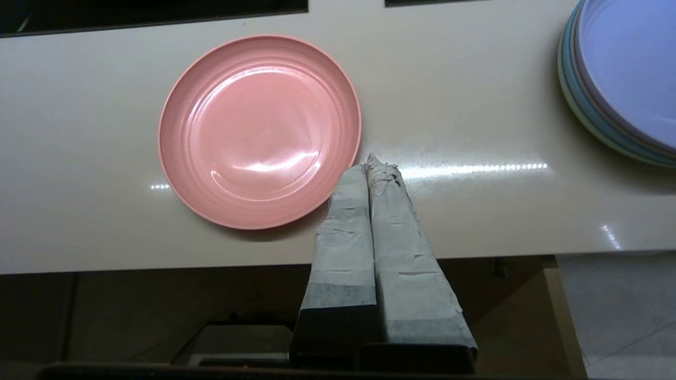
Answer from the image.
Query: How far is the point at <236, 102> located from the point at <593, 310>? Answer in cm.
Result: around 139.0 cm
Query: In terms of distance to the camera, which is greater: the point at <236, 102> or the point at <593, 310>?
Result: the point at <593, 310>
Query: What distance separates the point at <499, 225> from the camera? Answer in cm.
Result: around 31.4 cm
